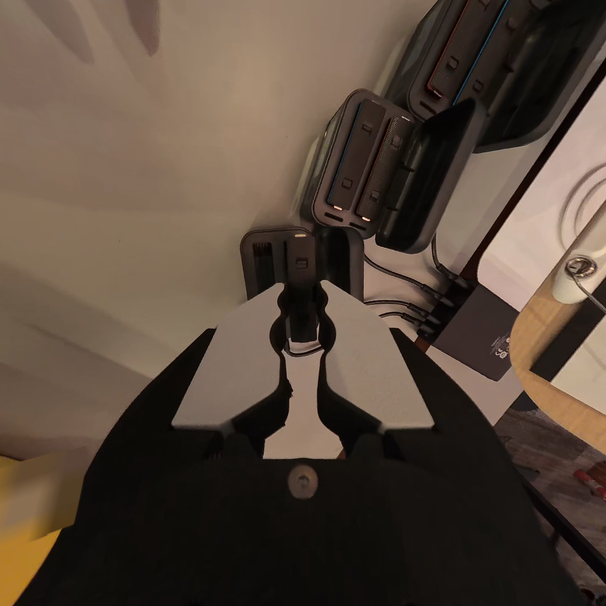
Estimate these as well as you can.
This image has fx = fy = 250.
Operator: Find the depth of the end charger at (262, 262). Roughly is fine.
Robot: The depth is 6 in.
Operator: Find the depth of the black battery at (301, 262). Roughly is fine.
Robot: The depth is 5 in.
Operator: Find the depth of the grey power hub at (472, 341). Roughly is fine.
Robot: The depth is 9 in.
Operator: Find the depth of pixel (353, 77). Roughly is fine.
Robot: The depth is 7 in.
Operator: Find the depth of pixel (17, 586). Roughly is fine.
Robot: The depth is 7 in.
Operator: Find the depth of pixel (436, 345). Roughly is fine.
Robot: The depth is 9 in.
